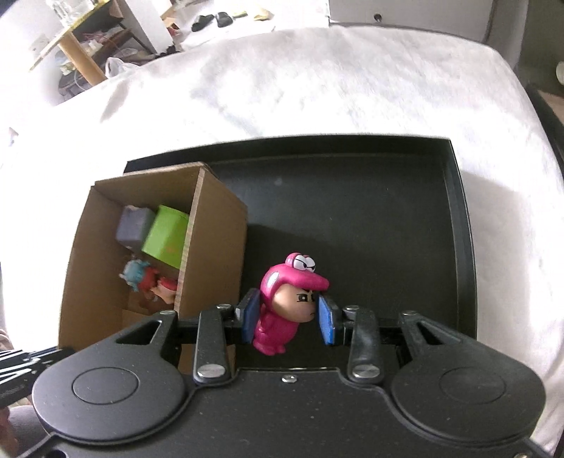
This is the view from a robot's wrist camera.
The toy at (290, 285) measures 30 mm across.
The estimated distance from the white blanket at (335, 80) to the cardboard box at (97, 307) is 422 mm.
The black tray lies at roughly 246 mm from the camera.
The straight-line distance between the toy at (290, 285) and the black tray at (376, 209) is 151 mm.
